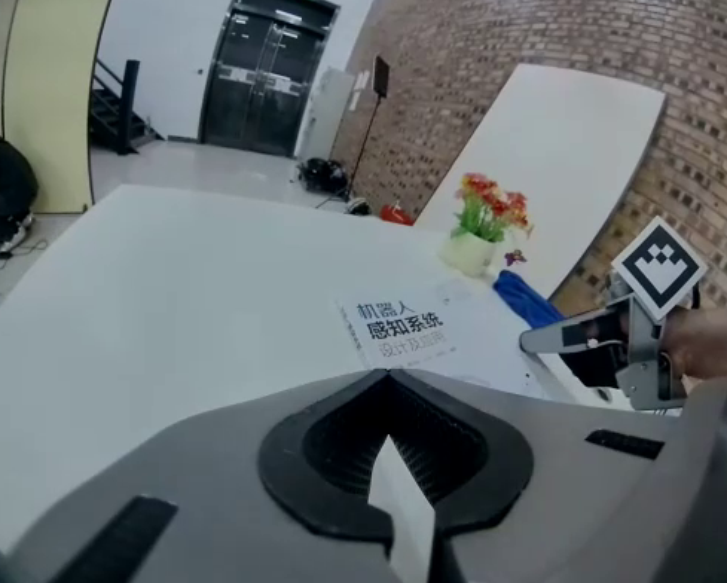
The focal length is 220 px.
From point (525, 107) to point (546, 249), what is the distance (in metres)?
0.816

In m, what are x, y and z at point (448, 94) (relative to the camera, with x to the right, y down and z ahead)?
(0.669, -1.592, 1.329)

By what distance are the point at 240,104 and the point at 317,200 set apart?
9.527ft

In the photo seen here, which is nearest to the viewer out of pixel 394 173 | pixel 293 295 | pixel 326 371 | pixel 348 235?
pixel 326 371

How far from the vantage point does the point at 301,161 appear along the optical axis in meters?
3.750

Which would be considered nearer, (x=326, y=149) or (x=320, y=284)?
(x=320, y=284)

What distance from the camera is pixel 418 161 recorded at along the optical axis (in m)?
1.717

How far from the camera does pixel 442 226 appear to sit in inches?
46.58

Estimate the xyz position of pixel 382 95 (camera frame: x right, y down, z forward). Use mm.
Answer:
(164, -2024, 1811)

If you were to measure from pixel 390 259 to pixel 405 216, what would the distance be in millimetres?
1629

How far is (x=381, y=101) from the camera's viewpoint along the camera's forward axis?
2152 millimetres

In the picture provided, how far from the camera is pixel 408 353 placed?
22.2 centimetres

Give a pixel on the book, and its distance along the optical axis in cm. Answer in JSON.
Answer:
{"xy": [402, 326], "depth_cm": 25.0}

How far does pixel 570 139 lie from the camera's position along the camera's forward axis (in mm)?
619

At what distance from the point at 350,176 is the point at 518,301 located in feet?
10.095

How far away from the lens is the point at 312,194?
282.2 centimetres

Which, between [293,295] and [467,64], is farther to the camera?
[467,64]

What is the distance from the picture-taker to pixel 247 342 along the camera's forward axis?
0.587ft
